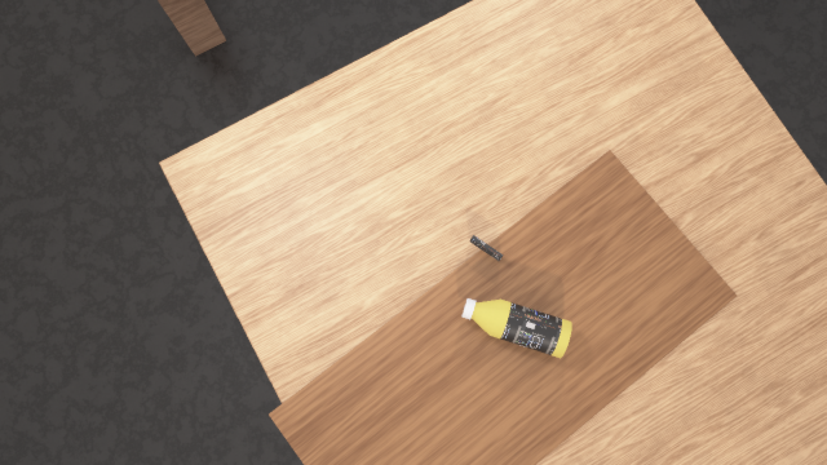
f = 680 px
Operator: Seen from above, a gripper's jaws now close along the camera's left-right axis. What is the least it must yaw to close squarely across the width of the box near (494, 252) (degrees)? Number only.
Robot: 56
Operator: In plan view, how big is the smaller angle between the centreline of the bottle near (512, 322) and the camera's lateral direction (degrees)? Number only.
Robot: 18
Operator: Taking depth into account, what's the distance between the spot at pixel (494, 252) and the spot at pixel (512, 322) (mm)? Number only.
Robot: 114
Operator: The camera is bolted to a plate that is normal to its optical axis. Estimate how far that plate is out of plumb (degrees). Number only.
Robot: 78
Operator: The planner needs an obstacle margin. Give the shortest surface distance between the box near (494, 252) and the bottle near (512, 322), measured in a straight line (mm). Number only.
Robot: 62
